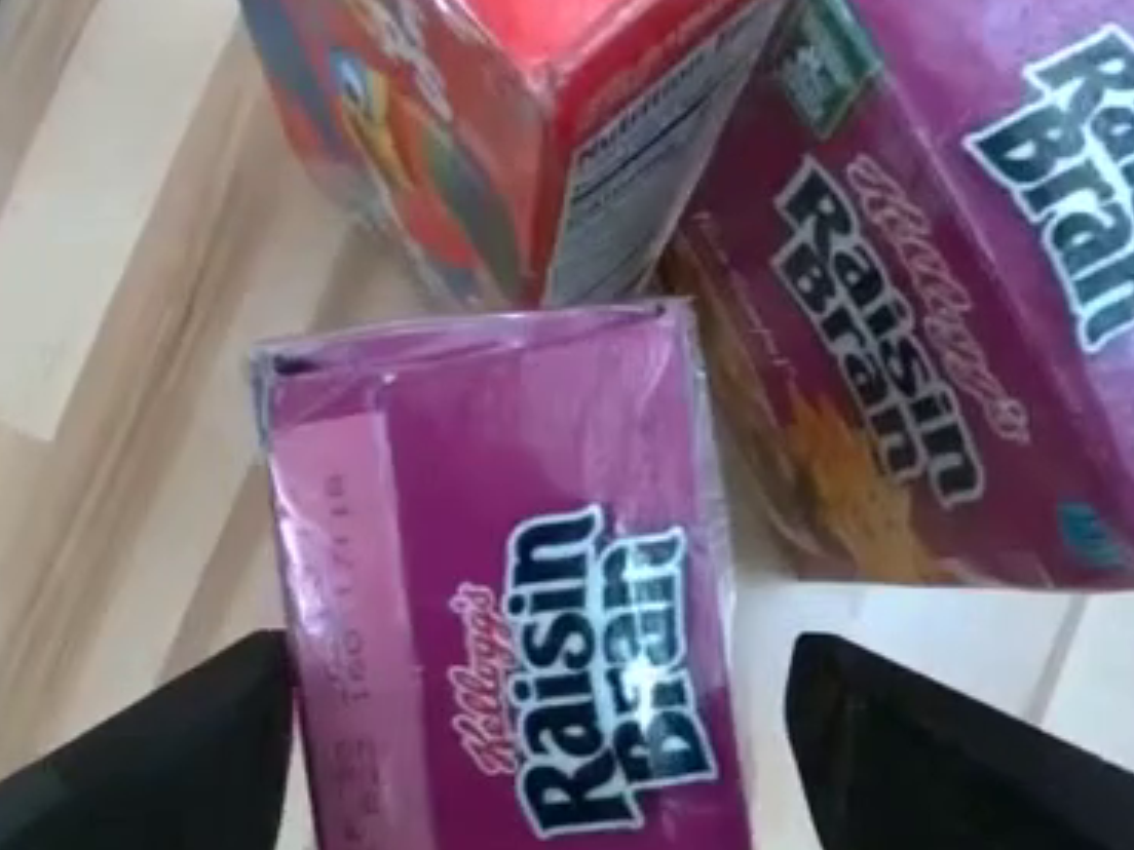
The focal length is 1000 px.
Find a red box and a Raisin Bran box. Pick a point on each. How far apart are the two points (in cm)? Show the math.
Red box: pixel (506, 81), depth ~ 9.7 cm
Raisin Bran box: pixel (491, 441), depth ~ 9.6 cm
Offset across the image ~ 3.5 cm
Depth offset = 9.7 - 9.6 = 0.1 cm
Straight-line distance = sqrt(offset across the image**2 + depth offset**2) = sqrt(3.5**2 + 0.1**2) = 3.5 cm
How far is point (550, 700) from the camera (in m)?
0.092
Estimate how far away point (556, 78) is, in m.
0.095
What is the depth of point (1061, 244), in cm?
9.5
